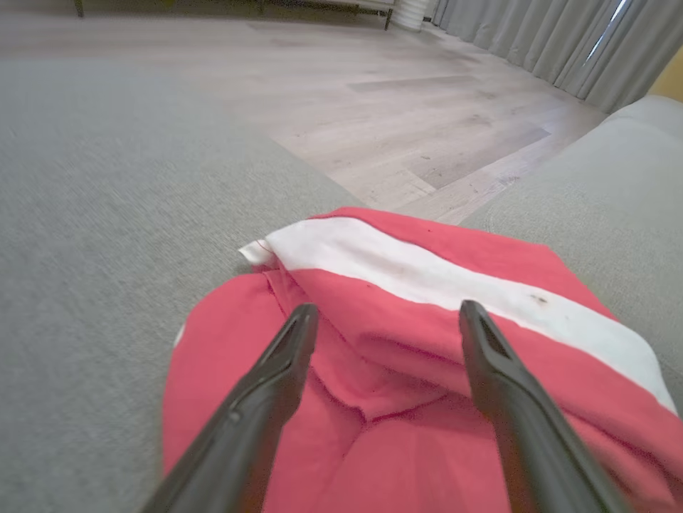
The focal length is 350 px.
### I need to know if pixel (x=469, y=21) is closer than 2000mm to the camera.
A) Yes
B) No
B)

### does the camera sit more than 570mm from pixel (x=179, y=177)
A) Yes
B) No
B)

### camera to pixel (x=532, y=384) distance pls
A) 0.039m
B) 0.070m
B)

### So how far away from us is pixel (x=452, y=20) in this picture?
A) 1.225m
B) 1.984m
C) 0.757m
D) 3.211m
D)

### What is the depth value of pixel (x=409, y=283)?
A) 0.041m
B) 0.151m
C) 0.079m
B)

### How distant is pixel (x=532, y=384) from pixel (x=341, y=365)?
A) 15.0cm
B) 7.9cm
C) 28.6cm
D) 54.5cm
B)

